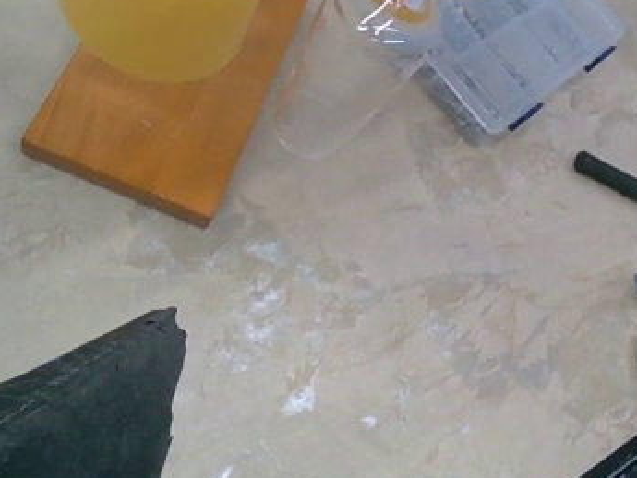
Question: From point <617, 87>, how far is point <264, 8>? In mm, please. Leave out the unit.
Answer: 347

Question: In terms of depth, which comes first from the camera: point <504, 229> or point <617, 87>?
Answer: point <504, 229>

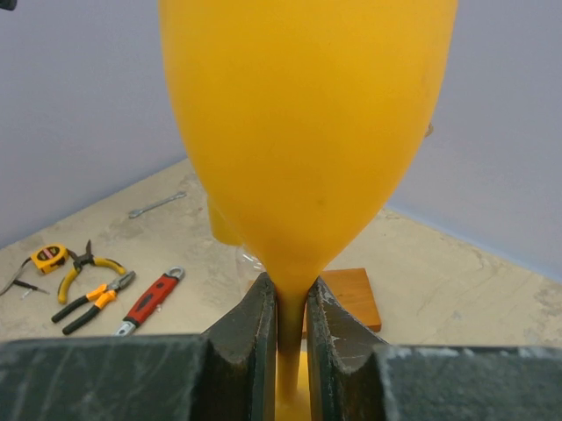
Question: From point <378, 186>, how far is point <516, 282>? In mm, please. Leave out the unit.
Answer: 682

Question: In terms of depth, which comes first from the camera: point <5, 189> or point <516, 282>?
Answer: point <516, 282>

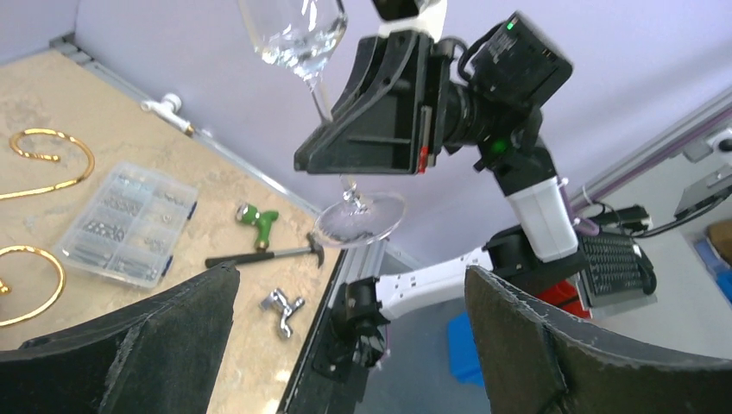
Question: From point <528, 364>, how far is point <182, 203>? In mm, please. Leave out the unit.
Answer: 674

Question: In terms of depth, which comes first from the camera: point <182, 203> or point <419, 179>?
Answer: point <182, 203>

